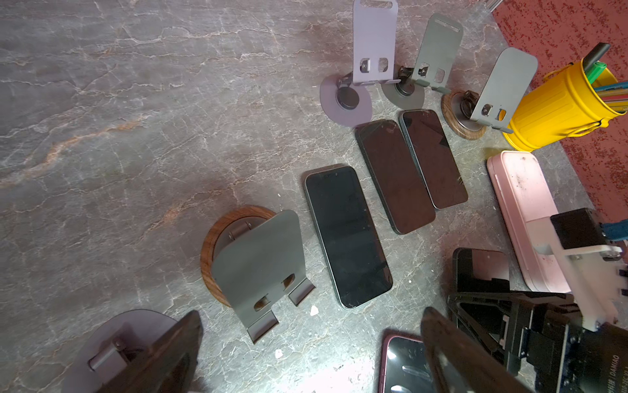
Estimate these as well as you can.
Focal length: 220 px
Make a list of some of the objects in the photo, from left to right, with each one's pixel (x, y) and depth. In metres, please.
1. gray metal phone stand: [109, 350], 0.166 m
2. gray metal phone stand: [257, 261], 0.156 m
3. gray metal phone stand: [345, 100], 0.314 m
4. black smartphone: [360, 272], 0.248 m
5. black smartphone: [404, 196], 0.297 m
6. red smartphone: [405, 367], 0.232 m
7. black smartphone: [424, 134], 0.336 m
8. gray metal phone stand: [441, 43], 0.299 m
9. gray metal phone stand: [469, 114], 0.376 m
10. black smartphone: [474, 270], 0.265 m
11. pink pencil case: [523, 195], 0.334 m
12. yellow bucket pen holder: [566, 105], 0.331 m

